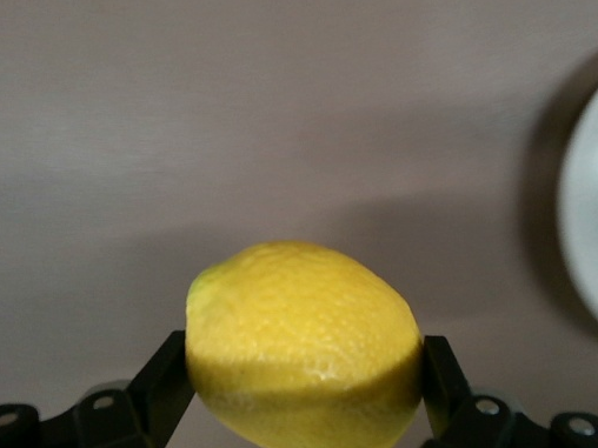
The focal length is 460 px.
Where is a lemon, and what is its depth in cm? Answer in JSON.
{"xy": [304, 343], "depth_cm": 11.4}
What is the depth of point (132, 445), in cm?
8.7
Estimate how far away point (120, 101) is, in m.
0.239
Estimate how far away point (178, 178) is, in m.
0.246
